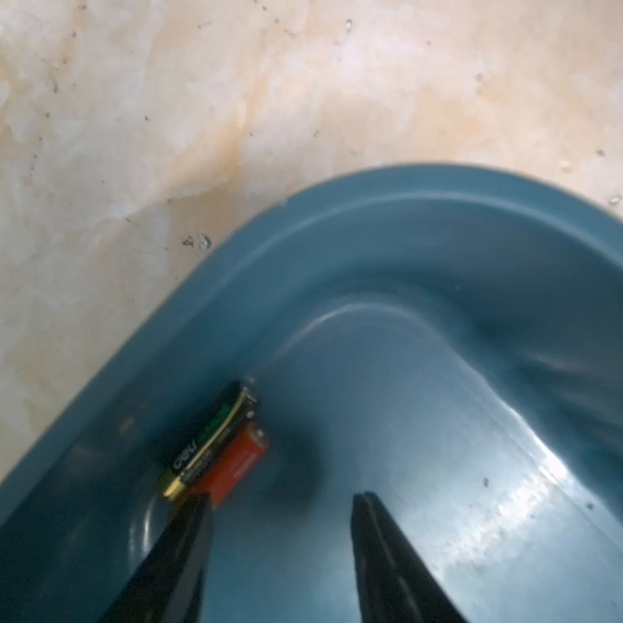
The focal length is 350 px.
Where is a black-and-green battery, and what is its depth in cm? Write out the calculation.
Position in the image: (238, 405)
Edges: (162, 493), (249, 392)
Apparent size = √((249 − 162)² + (493 − 392)²) = 133 px
Real size ≈ 4.3 cm
Depth = focal length × real size / apparent size = 350 × 4.3 / 133 = 11.3 cm
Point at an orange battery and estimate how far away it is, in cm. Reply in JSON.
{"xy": [248, 446], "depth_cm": 11.4}
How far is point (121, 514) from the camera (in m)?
0.116
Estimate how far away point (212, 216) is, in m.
0.127
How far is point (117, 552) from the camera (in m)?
0.117
